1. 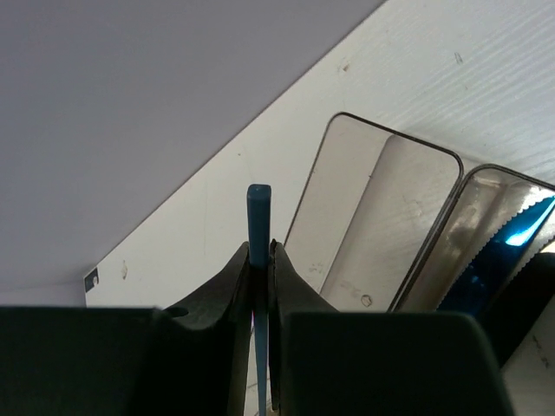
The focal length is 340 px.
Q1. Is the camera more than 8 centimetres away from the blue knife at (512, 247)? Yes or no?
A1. Yes.

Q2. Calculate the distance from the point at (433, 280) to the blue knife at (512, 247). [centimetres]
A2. Best guess: 4.6 centimetres.

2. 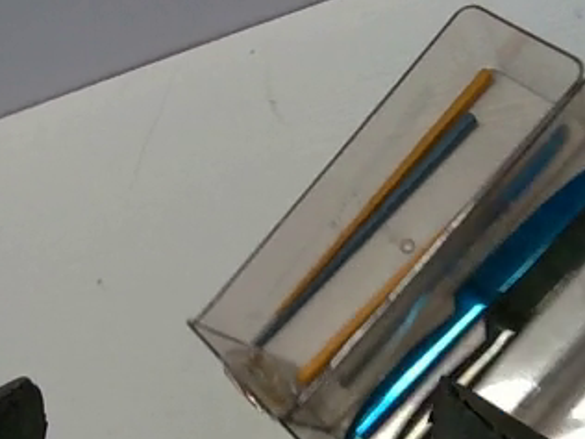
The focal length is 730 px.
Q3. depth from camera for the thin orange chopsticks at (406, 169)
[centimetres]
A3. Looks like 44.3 centimetres.

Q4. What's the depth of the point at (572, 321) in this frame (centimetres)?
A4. It's 37.1 centimetres away.

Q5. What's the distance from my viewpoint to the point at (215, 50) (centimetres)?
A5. Maybe 54.6 centimetres.

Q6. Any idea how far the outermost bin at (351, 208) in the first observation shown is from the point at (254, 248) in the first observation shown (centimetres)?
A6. Just about 14.8 centimetres.

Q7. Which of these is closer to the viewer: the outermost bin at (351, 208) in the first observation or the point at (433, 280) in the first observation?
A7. Pretty sure it's the point at (433, 280) in the first observation.

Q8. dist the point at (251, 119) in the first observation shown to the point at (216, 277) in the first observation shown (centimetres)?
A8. About 25.6 centimetres apart.

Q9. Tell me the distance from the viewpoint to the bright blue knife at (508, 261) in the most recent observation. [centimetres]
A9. I'd say 39.6 centimetres.

